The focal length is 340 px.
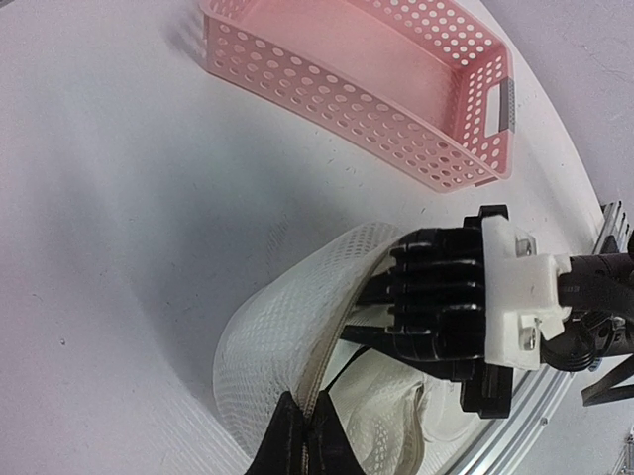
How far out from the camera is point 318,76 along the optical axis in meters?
0.23

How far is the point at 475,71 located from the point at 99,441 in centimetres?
54.8

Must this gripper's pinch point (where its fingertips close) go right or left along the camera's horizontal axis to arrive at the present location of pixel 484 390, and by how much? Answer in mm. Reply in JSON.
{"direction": "right", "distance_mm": 82}

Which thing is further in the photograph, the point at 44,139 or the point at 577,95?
the point at 577,95

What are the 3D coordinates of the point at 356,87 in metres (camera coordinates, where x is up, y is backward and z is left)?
(0.106, -0.231, -0.035)

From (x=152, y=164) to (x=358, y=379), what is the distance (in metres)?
0.22

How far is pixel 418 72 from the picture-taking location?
1.183 feet

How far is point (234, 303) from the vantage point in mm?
249

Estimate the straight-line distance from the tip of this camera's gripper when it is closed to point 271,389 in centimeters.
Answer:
1.5

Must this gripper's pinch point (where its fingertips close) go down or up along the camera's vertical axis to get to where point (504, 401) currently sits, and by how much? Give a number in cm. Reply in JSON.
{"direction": "down", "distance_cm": 2.3}

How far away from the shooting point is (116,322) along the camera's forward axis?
0.22 m

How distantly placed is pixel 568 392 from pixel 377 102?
1.582 feet

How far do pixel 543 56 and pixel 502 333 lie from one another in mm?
661

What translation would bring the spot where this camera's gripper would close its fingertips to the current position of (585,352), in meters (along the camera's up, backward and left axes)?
(-0.005, -0.023, -0.133)

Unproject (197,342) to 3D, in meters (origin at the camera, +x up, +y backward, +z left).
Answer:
(-0.082, -0.234, 0.083)

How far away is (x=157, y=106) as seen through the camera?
0.838ft

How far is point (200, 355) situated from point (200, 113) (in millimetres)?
197

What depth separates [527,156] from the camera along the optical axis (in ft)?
1.34

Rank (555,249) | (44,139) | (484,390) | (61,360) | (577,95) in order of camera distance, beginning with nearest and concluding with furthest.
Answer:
(484,390), (61,360), (44,139), (555,249), (577,95)

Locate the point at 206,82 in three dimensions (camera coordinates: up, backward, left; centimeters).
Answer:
(13.4, -27.4, 9.1)

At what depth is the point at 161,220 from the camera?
0.24 metres

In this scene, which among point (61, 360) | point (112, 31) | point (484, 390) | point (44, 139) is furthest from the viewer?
point (112, 31)

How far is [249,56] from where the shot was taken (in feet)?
0.78

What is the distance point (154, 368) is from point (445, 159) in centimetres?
29.1

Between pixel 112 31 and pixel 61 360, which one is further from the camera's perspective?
pixel 112 31

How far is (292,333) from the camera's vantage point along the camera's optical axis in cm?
10.6
